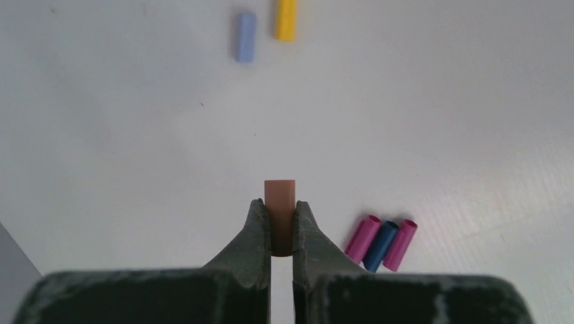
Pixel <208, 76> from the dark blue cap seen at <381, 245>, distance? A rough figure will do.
0.18 meters.

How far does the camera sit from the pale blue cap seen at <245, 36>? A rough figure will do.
0.22 meters.

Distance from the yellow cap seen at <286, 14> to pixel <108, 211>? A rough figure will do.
0.22 meters.

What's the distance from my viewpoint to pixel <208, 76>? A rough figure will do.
0.24 meters.

